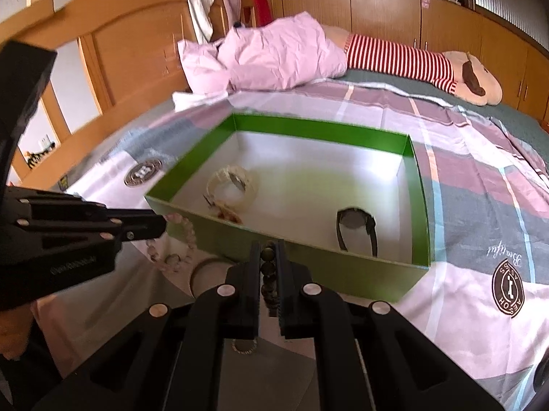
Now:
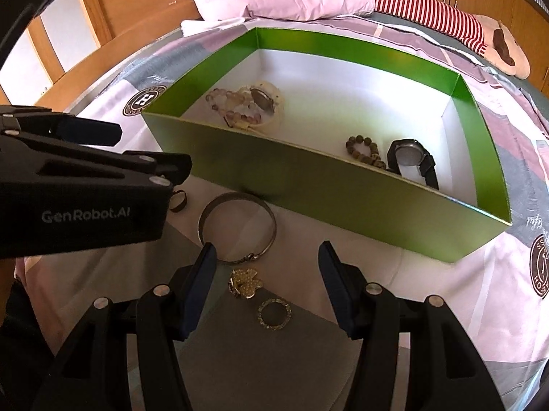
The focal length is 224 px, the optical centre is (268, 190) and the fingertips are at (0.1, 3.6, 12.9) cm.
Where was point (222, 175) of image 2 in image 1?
[206, 244]
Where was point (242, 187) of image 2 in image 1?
[221, 253]
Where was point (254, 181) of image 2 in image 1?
[229, 250]
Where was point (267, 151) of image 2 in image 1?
[235, 231]
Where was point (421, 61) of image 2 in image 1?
[372, 131]
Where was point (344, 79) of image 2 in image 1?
[309, 154]
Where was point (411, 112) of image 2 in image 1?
[367, 177]
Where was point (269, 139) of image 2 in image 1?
[235, 226]
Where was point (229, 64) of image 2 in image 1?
[212, 148]
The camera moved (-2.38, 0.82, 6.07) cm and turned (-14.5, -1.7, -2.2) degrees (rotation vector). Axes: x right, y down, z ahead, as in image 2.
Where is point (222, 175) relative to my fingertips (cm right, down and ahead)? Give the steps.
Match in image 1: (206, 244)
Lens distortion: too large to triangulate
Depth ≈ 17.3 cm
Right of the camera = (x − centre x) × depth / focal length = (222 − 268) × 17.3 / 224 = -3.6 cm
Down from the camera = (y − centre y) × depth / focal length = (175 − 190) × 17.3 / 224 = -1.2 cm
Offset = (right, down, depth) − fingertips = (-3.6, -1.2, 17.3) − (0.1, 3.6, 12.9) = (-3.7, -4.8, 4.4) cm
Would closing now pinch that exact spot? no
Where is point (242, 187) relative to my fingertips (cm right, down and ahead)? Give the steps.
Match in image 1: (221, 253)
Lens distortion: too large to triangulate
Depth ≈ 17.4 cm
Right of the camera = (x − centre x) × depth / focal length = (242 − 268) × 17.4 / 224 = -2.0 cm
Down from the camera = (y − centre y) × depth / focal length = (187 − 190) × 17.4 / 224 = -0.2 cm
Offset = (right, down, depth) − fingertips = (-2.0, -0.2, 17.4) − (0.1, 3.6, 12.9) = (-2.1, -3.8, 4.5) cm
Would closing now pinch that exact spot? no
